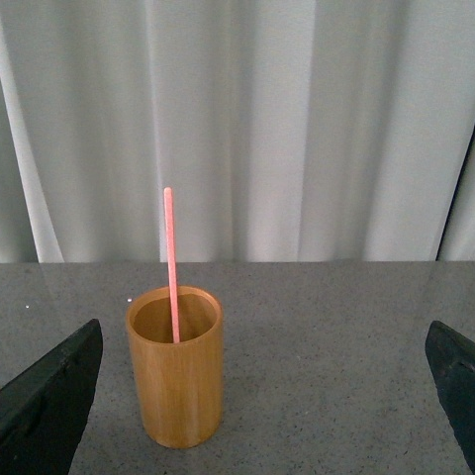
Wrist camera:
offset fingertips→the cup, gripper frame, all three axes
No need to be exact. Answer: The cup is 5cm to the left, 19cm down and 15cm forward.
